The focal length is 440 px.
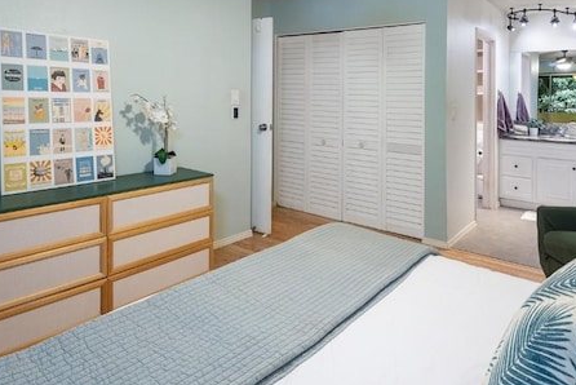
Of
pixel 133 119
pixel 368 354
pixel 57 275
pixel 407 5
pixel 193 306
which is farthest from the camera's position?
pixel 407 5

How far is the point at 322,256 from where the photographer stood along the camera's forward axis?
2020 millimetres

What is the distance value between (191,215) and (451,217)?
241 cm

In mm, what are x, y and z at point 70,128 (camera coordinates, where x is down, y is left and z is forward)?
(-402, 1344, 2859)

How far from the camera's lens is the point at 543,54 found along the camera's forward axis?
5.46 meters

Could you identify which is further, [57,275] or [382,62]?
[382,62]

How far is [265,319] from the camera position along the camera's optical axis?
4.85ft

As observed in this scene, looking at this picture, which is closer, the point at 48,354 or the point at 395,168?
the point at 48,354

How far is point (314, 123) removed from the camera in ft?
16.2

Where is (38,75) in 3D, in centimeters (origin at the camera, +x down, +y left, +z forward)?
(-69, 146, 271)

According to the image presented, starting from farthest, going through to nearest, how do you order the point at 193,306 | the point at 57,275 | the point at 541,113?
the point at 541,113
the point at 57,275
the point at 193,306

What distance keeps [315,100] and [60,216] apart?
3080 mm

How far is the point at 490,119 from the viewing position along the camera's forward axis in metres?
5.13

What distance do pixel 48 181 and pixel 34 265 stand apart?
59cm

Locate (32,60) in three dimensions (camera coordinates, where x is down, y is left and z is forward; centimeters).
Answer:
(-78, 148, 269)

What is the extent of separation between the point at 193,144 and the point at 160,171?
552 millimetres

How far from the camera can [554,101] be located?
17.9 feet

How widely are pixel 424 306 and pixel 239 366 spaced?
0.70 m

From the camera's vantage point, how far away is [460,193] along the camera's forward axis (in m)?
4.28

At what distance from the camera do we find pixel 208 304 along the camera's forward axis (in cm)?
159

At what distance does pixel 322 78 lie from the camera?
189 inches

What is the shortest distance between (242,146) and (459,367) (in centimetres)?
321

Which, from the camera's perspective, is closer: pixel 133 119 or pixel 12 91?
pixel 12 91
